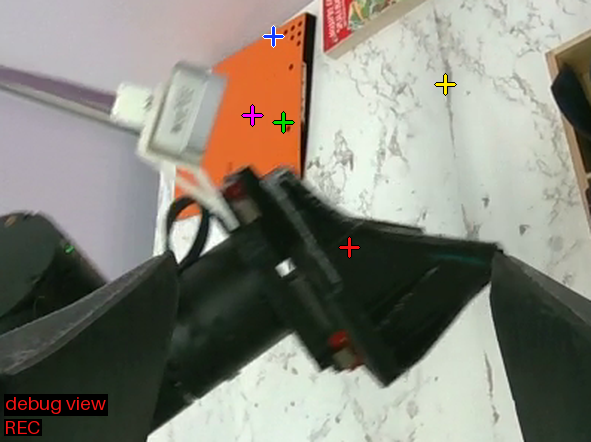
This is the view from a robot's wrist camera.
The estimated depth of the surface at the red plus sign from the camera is 25.2 cm.
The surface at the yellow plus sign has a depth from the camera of 57.0 cm.
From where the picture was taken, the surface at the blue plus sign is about 80.4 cm away.
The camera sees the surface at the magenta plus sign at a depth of 80.9 cm.
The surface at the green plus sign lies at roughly 74.7 cm from the camera.
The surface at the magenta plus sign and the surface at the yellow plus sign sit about 31.9 cm from each other.
